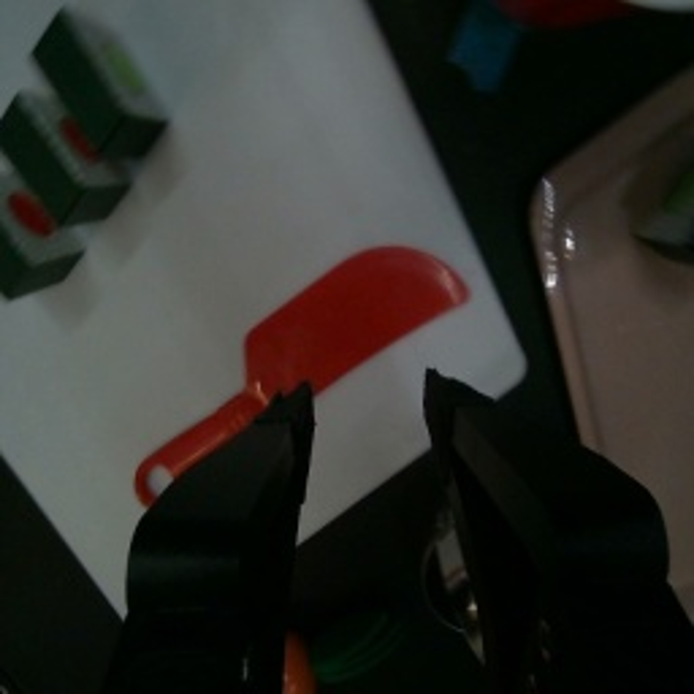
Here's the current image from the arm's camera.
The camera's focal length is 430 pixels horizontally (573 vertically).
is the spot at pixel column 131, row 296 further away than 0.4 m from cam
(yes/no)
no

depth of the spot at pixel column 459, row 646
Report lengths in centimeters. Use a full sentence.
The spot at pixel column 459, row 646 sits 27.0 cm from the camera.

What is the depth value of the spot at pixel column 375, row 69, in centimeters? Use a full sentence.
The estimated depth of the spot at pixel column 375, row 69 from the camera is 19.1 cm.

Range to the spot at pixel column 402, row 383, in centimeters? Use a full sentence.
From the lens, the spot at pixel column 402, row 383 is about 22.6 cm away.

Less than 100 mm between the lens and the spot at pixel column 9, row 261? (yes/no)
no

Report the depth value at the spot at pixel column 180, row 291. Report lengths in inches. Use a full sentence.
The spot at pixel column 180, row 291 appears at a camera distance of 8.6 in.

